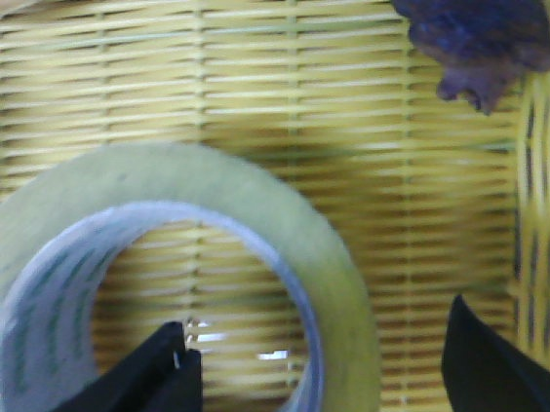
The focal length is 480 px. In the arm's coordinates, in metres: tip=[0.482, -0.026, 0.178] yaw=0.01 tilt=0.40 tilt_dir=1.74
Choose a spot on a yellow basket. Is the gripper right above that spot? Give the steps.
Yellow basket: pixel (450, 200)
Where the gripper would land: (321, 354)
Gap right in the image: about 0.041 m
Gap up in the image: about 0.041 m
Image right, in the arm's axes = (cos(yaw), sin(yaw)) = (cos(0.01), sin(0.01)) = (1.000, 0.010)
Image up, in the arm's axes = (-sin(yaw), cos(yaw)) = (-0.010, 1.000)
Move = gap right * image right + gap up * image up = 0.041 * (1.000, 0.010) + 0.041 * (-0.010, 1.000) = (0.041, 0.041) m
New position = tip + move = (0.482, -0.026) + (0.041, 0.041) = (0.523, 0.015) m
Length of the move = sqrt(0.041^2 + 0.041^2) = 0.058 m
Lined up (within 0.02 m)? 0.058 >= 0.02, so no
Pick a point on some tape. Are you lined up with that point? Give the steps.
Tape: pixel (68, 223)
Where the gripper would land: (321, 354)
Gap right in the image: about -0.061 m
Gap up in the image: about 0.034 m
Image right, in the arm's axes = (cos(yaw), sin(yaw)) = (cos(0.01), sin(0.01)) = (1.000, 0.010)
Image up, in the arm's axes = (-sin(yaw), cos(yaw)) = (-0.010, 1.000)
Move = gap right * image right + gap up * image up = -0.061 * (1.000, 0.010) + 0.034 * (-0.010, 1.000) = (-0.061, 0.033) m
New position = tip + move = (0.482, -0.026) + (-0.061, 0.033) = (0.421, 0.007) m
Length of the move = sqrt((-0.061)^2 + 0.033^2) = 0.069 m
Lined up (within 0.02 m)? 0.069 >= 0.02, so no
